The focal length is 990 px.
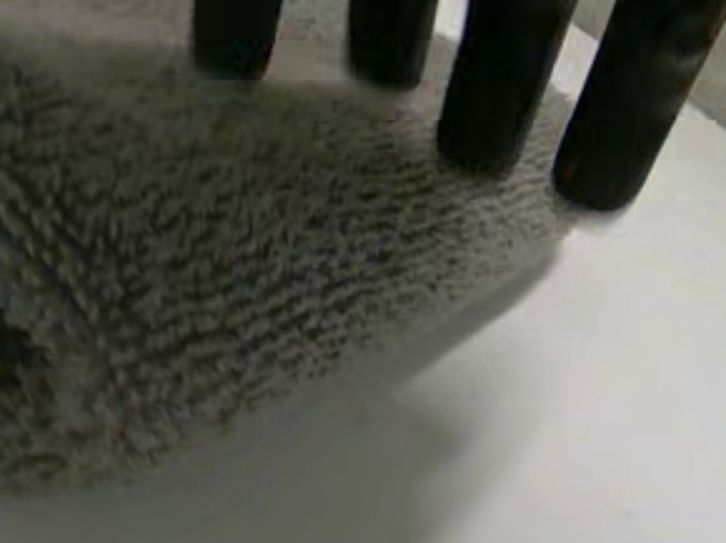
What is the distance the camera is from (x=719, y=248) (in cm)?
49.2

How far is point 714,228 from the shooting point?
508mm

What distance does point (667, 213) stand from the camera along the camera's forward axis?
1.625ft

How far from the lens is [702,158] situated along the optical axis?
1.874 ft
